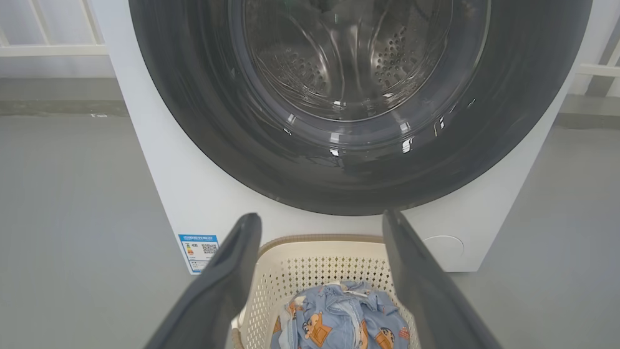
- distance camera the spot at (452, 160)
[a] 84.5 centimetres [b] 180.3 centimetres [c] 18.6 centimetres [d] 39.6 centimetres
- [d]
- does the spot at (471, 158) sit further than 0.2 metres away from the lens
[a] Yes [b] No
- [a]
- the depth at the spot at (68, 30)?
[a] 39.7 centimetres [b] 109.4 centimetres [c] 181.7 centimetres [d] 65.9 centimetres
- [b]
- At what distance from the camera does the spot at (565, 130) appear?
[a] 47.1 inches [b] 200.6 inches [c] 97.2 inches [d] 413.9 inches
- [a]
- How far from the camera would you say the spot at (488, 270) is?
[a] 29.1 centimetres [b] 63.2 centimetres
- [b]
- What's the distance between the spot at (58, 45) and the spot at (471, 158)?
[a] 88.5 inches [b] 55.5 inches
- [b]
